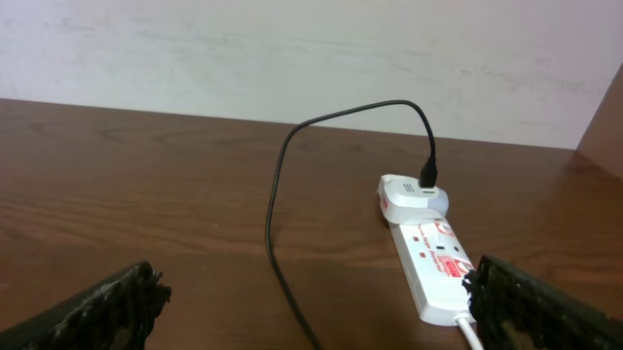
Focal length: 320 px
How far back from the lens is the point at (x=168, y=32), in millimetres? I'd say 537 mm.
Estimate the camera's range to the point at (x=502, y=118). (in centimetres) About 62.0 cm.
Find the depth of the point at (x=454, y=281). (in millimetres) I'd say 282 mm.
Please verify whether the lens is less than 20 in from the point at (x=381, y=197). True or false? True
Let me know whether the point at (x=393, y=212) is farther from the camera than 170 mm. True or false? True
